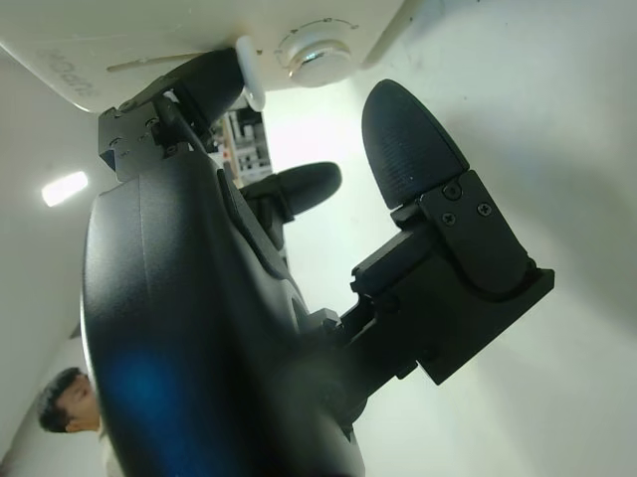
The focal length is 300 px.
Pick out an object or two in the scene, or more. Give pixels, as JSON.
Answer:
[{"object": "round knob", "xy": [316, 48]}]

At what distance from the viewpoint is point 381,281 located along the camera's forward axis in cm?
8.8
